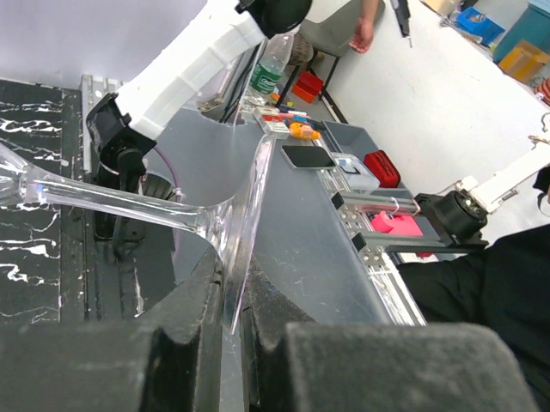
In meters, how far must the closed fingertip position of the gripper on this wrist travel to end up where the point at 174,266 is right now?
0.405

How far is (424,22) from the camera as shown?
2547 millimetres

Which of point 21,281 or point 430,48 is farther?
point 430,48

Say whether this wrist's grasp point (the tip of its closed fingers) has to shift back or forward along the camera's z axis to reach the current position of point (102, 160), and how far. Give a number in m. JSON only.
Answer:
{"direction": "forward", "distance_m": 0.306}

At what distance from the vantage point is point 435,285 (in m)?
0.897

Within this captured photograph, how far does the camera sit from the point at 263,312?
0.267ft

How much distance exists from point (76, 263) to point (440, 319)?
0.793m

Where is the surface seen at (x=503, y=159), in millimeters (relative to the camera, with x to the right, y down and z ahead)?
(1220, -252, 2126)

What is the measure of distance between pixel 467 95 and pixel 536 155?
1.628m

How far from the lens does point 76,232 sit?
48.7 centimetres

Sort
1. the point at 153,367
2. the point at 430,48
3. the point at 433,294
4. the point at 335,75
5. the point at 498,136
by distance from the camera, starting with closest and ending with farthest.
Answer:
the point at 153,367, the point at 433,294, the point at 498,136, the point at 430,48, the point at 335,75

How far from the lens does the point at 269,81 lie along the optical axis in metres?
0.862

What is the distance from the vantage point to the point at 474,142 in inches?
88.60

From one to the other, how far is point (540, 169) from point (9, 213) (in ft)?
3.351

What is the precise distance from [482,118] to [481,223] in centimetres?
158.0

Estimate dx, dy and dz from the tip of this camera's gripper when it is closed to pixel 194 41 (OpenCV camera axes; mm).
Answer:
(-76, -211, 277)

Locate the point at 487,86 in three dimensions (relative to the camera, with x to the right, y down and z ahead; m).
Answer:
(1.192, -0.677, 2.223)

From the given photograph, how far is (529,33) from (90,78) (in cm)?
233.3

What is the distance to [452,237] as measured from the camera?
91.2cm

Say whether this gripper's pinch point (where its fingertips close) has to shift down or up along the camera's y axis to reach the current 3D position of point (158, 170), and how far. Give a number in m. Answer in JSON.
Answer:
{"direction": "up", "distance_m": 0.082}

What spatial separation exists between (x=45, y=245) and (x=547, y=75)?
2.543m

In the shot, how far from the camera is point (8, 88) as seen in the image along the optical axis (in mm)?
583

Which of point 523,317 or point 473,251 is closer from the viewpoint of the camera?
point 523,317

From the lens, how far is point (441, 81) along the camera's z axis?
2436 mm

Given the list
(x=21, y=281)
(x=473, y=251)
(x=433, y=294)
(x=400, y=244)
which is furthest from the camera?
(x=473, y=251)

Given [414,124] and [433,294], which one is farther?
[414,124]

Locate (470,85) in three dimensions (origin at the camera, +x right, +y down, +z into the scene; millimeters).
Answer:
(1136, -708, 2296)
